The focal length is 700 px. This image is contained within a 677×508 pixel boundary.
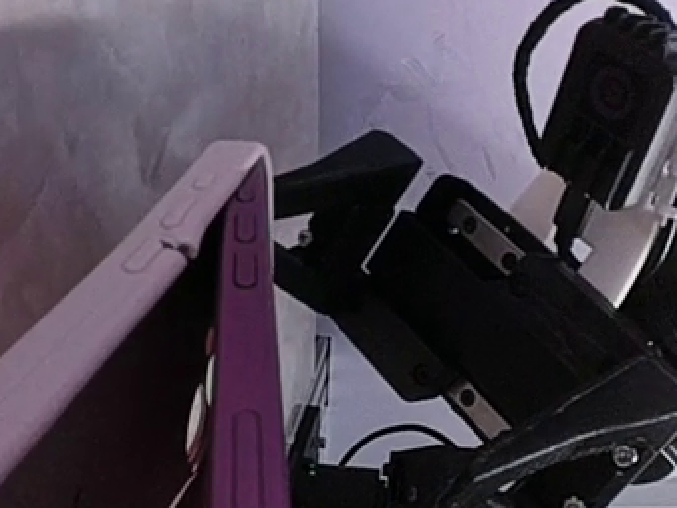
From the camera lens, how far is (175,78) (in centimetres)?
22.5

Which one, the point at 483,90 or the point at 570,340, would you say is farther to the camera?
the point at 483,90

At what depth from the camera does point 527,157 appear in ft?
2.033

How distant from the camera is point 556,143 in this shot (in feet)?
0.664

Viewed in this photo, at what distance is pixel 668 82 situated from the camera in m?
0.171

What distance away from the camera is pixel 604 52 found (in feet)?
0.598

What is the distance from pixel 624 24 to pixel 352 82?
456 mm

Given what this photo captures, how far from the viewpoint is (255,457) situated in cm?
6.5

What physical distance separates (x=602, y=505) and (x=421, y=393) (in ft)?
0.241

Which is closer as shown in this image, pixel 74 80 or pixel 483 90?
pixel 74 80

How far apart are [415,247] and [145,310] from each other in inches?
6.42

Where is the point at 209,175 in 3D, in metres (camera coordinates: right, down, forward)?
(-0.023, -0.014, 0.125)

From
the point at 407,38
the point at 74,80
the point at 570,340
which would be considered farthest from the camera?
the point at 407,38

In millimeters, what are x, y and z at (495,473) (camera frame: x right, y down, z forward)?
(35, 47, 146)

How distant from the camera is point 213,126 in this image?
27.2 cm

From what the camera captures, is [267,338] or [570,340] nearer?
[267,338]

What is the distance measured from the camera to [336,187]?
0.705 ft

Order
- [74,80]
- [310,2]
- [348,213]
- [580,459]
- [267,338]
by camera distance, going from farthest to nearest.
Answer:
[310,2] → [348,213] → [580,459] → [74,80] → [267,338]

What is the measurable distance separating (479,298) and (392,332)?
0.108 feet

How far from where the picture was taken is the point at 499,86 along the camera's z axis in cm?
60.6

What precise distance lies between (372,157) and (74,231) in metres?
0.101

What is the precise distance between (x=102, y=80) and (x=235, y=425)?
12.9 cm

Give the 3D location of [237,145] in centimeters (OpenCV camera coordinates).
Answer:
(-2.0, -2.2, 13.8)
